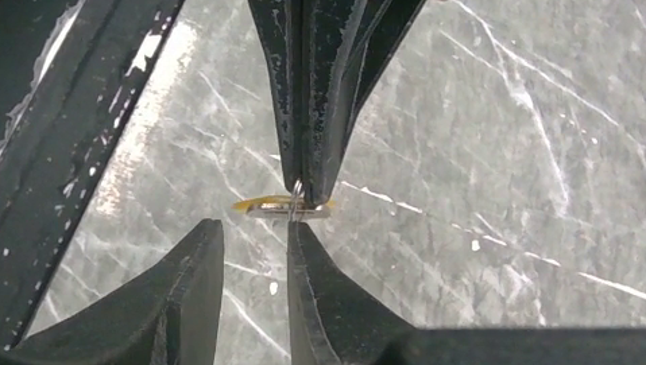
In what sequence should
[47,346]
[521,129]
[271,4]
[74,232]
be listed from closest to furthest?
1. [47,346]
2. [271,4]
3. [74,232]
4. [521,129]

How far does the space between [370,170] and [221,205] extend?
0.107 m

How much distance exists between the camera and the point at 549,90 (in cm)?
45.8

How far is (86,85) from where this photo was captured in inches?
15.47

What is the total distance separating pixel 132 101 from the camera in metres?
0.398

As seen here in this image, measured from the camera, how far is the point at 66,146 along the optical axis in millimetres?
381

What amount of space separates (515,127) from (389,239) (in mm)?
132

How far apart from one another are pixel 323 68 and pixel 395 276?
11.10 inches

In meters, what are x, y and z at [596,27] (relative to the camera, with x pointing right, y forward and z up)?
(0.217, 0.480, 0.124)

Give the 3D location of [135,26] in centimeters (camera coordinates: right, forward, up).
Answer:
(-13.6, 41.1, 11.4)

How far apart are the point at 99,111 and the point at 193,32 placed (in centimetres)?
8.9

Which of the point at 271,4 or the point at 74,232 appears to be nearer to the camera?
the point at 271,4

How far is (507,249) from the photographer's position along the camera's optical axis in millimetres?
420

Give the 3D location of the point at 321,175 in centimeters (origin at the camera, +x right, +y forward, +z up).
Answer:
(-0.1, 15.7, 0.2)

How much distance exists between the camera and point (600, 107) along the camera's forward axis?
462mm

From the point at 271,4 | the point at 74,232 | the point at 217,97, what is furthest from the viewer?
the point at 217,97

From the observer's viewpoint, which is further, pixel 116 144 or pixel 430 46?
pixel 430 46

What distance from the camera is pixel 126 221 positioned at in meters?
0.378

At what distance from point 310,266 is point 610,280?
380 millimetres

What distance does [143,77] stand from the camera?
404 millimetres

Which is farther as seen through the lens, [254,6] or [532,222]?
[532,222]

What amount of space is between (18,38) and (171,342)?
1.259ft

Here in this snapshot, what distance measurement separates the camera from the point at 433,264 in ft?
1.338
